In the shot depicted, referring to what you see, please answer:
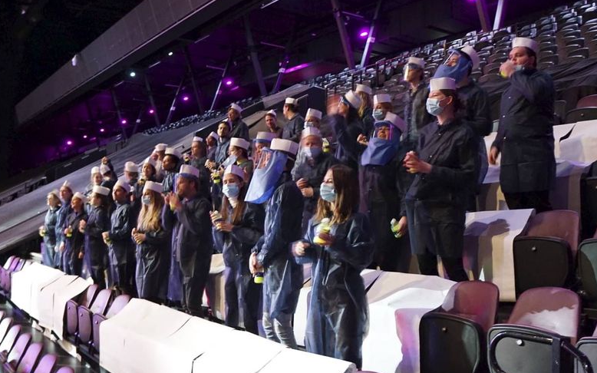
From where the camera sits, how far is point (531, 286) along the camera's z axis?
3284 mm

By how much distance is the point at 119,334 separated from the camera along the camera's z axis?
412cm

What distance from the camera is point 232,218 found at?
160 inches

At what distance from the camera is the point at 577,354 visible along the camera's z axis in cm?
190

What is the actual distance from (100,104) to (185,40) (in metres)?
12.1

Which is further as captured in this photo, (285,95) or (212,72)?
(212,72)

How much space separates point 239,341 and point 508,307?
1676 millimetres

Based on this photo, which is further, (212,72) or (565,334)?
(212,72)

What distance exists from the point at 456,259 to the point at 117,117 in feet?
84.4

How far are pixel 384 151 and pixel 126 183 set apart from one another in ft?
10.7

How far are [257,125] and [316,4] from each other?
37.9ft

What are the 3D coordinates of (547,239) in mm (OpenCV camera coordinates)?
(1396, 295, 3182)

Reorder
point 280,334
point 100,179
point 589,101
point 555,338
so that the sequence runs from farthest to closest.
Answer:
point 100,179 → point 589,101 → point 280,334 → point 555,338

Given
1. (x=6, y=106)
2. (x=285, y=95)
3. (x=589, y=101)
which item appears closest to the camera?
(x=589, y=101)

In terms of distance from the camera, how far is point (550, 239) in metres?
3.17

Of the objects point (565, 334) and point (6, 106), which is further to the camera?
point (6, 106)

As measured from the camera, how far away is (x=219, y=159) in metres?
6.59

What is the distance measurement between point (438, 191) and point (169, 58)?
70.4 feet

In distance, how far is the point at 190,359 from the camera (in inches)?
125

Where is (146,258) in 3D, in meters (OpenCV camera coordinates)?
(-1.38, 0.65, 5.03)

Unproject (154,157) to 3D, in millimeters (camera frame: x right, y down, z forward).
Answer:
(-1855, -371, 7161)

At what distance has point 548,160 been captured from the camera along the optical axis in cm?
356

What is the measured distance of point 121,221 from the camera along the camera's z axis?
5687mm
